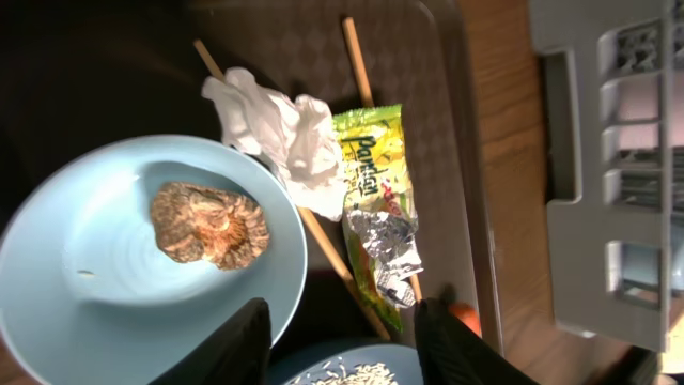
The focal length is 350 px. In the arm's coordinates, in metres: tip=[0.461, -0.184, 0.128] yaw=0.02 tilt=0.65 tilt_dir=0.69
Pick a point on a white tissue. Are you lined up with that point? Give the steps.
White tissue: pixel (279, 128)
Spot straight below the gripper: (238, 241)
Gap right in the image ≈ 0.010 m
Gap up in the image ≈ 0.058 m
Image right, in the arm's axes = (cos(yaw), sin(yaw)) = (cos(0.02), sin(0.02)) = (1.000, 0.020)
Image up, in the arm's axes = (-sin(yaw), cos(yaw)) = (-0.020, 1.000)
Move = gap right · image right + gap up · image up = 0.010 · (1.000, 0.020) + 0.058 · (-0.020, 1.000) = (0.009, 0.058) m
Target = tip + move = (0.461, -0.184) + (0.009, 0.058) = (0.470, -0.126) m
Distance to move = √(0.009² + 0.058²) = 0.059 m
Lined up (within 0.02 m)? 0.059 ≥ 0.02, so no
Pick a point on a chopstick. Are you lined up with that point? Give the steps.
Chopstick: pixel (322, 234)
Spot straight below the gripper: (238, 241)
Gap right in the image ≈ 0.058 m
Gap up in the image ≈ -0.003 m
Image right, in the arm's axes = (cos(yaw), sin(yaw)) = (cos(0.02), sin(0.02)) = (1.000, 0.020)
Image up, in the arm's axes = (-sin(yaw), cos(yaw)) = (-0.020, 1.000)
Move = gap right · image right + gap up · image up = 0.058 · (1.000, 0.020) + (-0.003) · (-0.020, 1.000) = (0.058, -0.002) m
Target = tip + move = (0.461, -0.184) + (0.058, -0.002) = (0.519, -0.186) m
Distance to move = √(0.058² + (-0.002)²) = 0.058 m
Lined up (within 0.02 m)? 0.058 ≥ 0.02, so no
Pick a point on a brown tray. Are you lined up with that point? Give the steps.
Brown tray: pixel (276, 36)
Spot straight below the gripper: (238, 241)
Gap right in the image ≈ 0.027 m
Gap up in the image ≈ 0.119 m
Image right, in the arm's axes = (cos(yaw), sin(yaw)) = (cos(0.02), sin(0.02)) = (1.000, 0.020)
Image up, in the arm's axes = (-sin(yaw), cos(yaw)) = (-0.020, 1.000)
Move = gap right · image right + gap up · image up = 0.027 · (1.000, 0.020) + 0.119 · (-0.020, 1.000) = (0.025, 0.120) m
Target = tip + move = (0.461, -0.184) + (0.025, 0.120) = (0.486, -0.064) m
Distance to move = √(0.025² + 0.120²) = 0.123 m
Lined up (within 0.02 m)? 0.123 ≥ 0.02, so no
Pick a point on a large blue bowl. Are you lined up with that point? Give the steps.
Large blue bowl: pixel (110, 309)
Spot straight below the gripper: (238, 241)
Gap right in the image ≈ -0.062 m
Gap up in the image ≈ -0.033 m
Image right, in the arm's axes = (cos(yaw), sin(yaw)) = (cos(0.02), sin(0.02)) = (1.000, 0.020)
Image up, in the arm's axes = (-sin(yaw), cos(yaw)) = (-0.020, 1.000)
Move = gap right · image right + gap up · image up = -0.062 · (1.000, 0.020) + (-0.033) · (-0.020, 1.000) = (-0.061, -0.034) m
Target = tip + move = (0.461, -0.184) + (-0.061, -0.034) = (0.400, -0.218) m
Distance to move = √((-0.061)² + (-0.034)²) = 0.070 m
Lined up (within 0.02 m)? 0.070 ≥ 0.02, so no
